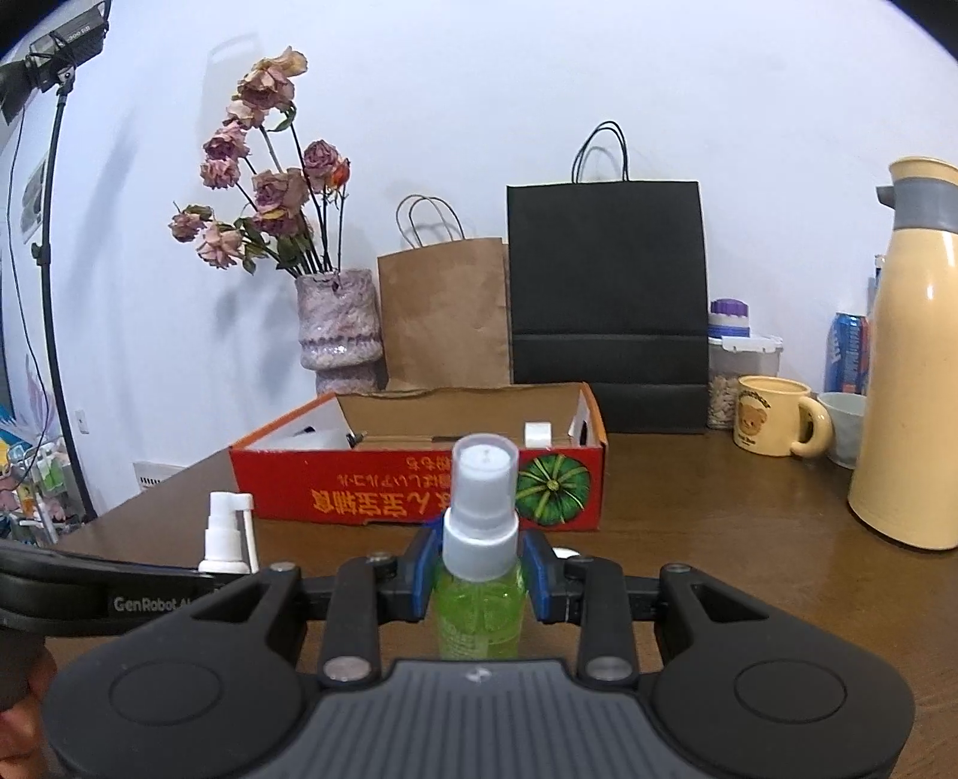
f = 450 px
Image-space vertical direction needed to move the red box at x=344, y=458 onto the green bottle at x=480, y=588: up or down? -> down
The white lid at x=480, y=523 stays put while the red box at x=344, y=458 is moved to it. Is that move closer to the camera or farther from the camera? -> closer
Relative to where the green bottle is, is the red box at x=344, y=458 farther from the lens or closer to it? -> farther
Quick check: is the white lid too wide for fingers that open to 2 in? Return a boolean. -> false
